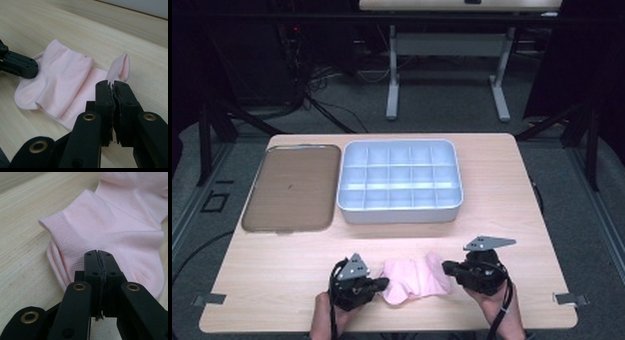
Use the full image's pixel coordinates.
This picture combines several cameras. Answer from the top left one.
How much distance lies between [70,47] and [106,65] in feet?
0.224

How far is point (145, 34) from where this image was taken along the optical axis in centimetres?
19.8

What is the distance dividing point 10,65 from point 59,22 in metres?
0.119

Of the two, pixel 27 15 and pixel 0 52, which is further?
pixel 27 15

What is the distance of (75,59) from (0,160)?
0.677ft

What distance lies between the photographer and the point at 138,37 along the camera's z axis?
0.654ft

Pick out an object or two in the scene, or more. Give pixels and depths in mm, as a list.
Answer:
- pink sock (61, 84): 186 mm

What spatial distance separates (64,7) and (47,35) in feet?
0.229

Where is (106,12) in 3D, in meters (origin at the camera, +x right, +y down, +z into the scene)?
(0.037, -0.116, 0.243)

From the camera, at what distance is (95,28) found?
0.234 metres

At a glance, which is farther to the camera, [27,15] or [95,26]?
[27,15]

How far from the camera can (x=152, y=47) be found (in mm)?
185

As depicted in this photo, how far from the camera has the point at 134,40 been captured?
19.9cm

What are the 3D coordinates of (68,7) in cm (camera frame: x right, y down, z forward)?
(-2.8, -13.9, 28.2)

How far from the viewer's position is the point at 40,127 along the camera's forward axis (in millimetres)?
184

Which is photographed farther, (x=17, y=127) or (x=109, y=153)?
(x=17, y=127)

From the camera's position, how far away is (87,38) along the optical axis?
9.02 inches

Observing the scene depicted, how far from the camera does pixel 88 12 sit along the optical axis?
257 millimetres
